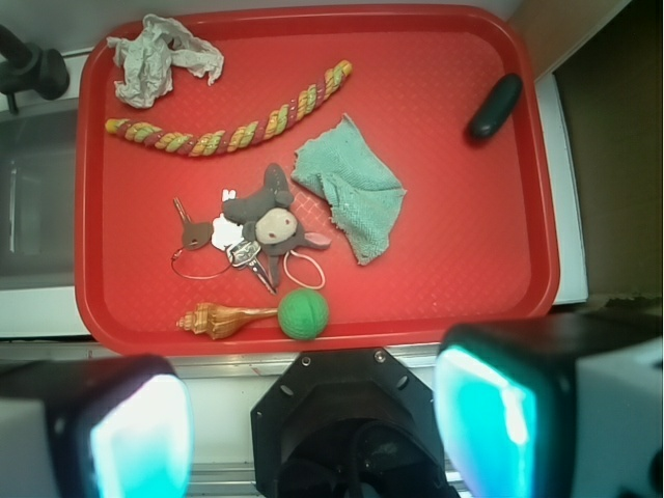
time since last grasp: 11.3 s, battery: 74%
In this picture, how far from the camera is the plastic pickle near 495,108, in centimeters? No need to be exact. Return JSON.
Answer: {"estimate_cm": 29}
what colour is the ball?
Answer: green
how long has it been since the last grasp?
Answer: it's been 11.3 s since the last grasp.
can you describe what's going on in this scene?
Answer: a gripper is held over a tray with a bunch of odds and ends spread out on it. there's a twisted rope, some crumpled paper, a cloth, a ball, a shell, a dark oblong object and a set of keys with a plush animal. part of a sink and tap shows off to the left.
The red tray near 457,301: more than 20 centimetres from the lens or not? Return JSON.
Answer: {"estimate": true}
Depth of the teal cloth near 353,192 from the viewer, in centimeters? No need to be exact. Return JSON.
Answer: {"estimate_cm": 29}
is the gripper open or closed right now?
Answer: it's open, with a wide gap between the two fingers.
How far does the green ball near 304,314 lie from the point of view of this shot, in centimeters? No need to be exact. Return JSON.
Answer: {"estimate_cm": 27}
